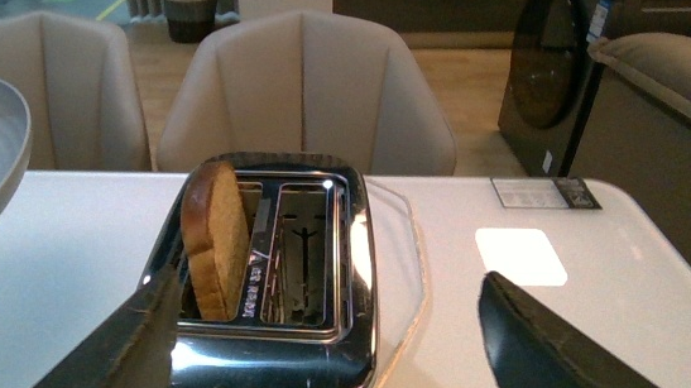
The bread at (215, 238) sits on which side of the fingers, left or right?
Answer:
Easy: left.
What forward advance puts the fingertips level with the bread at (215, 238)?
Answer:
Looks like 0.182 meters.
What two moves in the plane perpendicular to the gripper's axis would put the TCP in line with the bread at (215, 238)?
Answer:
It's 0.054 meters to the left and 0.127 meters down.
